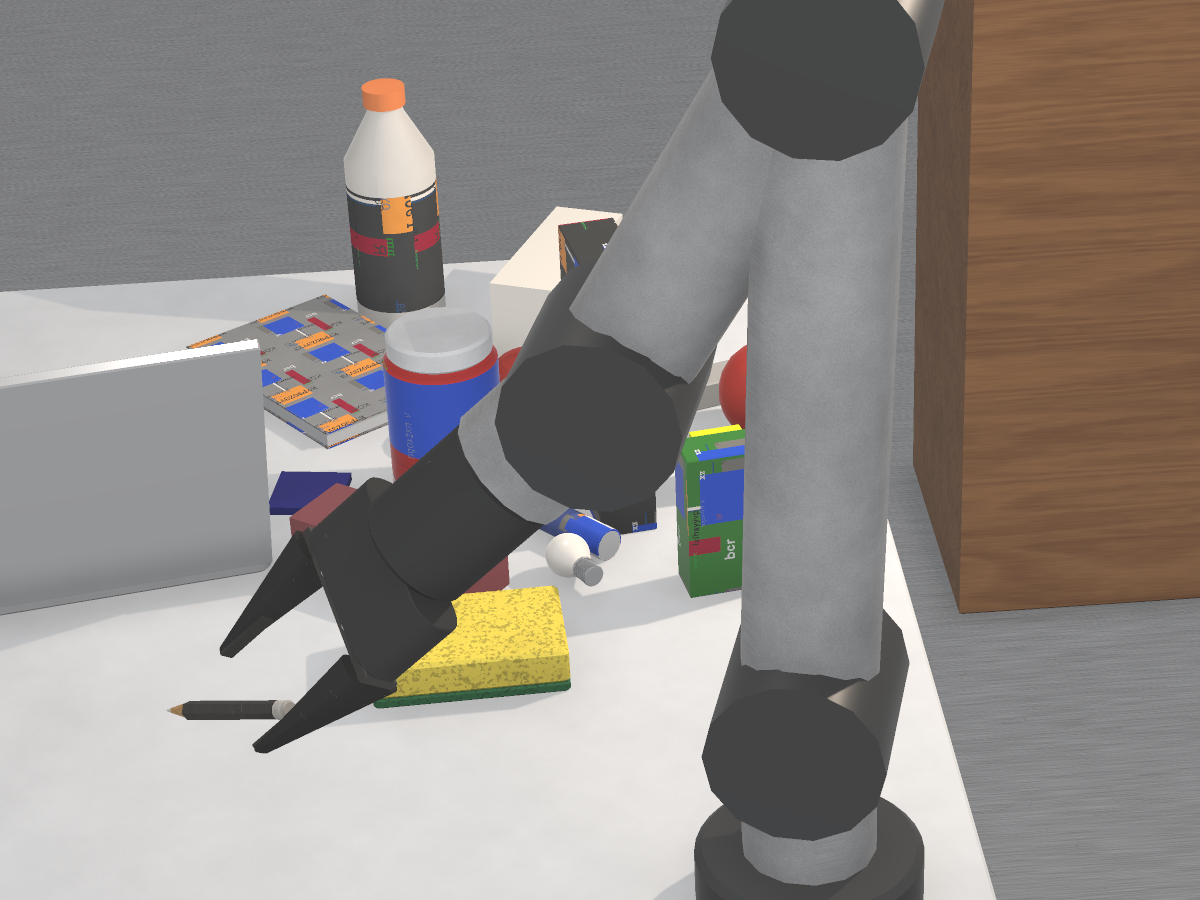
Distance of the tile at [302, 489] from the lens? Answer: It's 1.82 metres away.
Distance of point [905, 717] from the lens? Answer: It's 1.58 metres away.
Distance of the book at [319, 369] from the lens? Answer: It's 1.95 metres away.
Distance of the sponge at [492, 651] from the lens? Answer: It's 1.60 metres away.
Distance of the bottle at [393, 210] from the lens? Answer: It's 1.97 metres away.
Distance of point [1190, 316] from the lens? Answer: It's 3.01 metres away.
